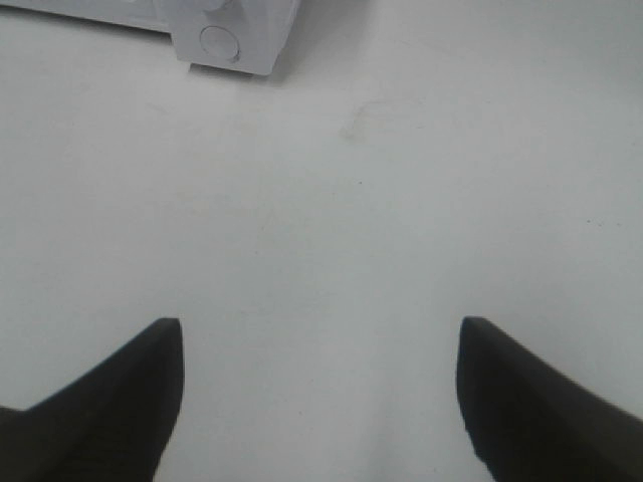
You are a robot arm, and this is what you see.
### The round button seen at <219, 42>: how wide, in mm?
36 millimetres

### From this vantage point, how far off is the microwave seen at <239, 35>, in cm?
43.9 centimetres

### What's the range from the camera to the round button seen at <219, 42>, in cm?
44.9 centimetres

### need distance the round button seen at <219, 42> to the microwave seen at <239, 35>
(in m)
0.022 metres

